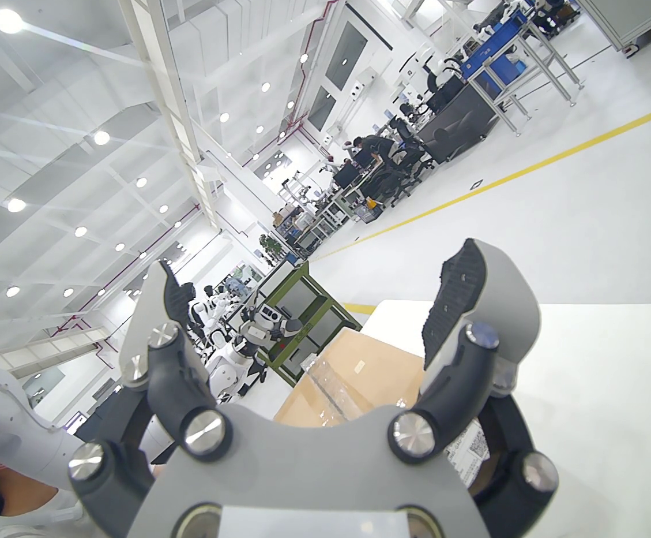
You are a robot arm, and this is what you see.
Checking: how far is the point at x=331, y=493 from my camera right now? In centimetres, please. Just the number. 5.2
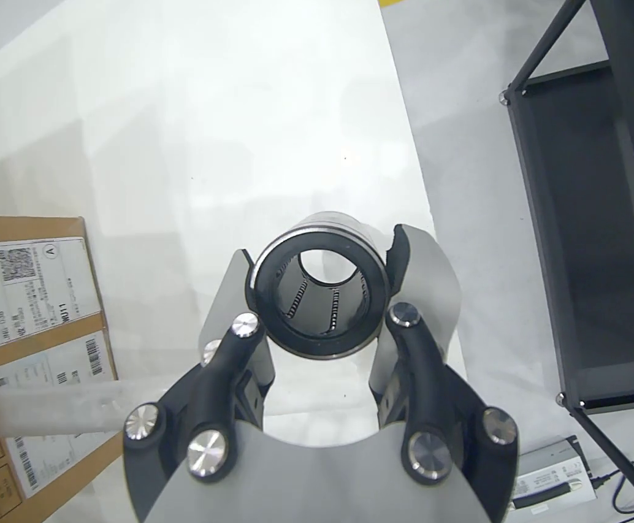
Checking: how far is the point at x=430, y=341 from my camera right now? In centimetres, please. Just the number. 7.9
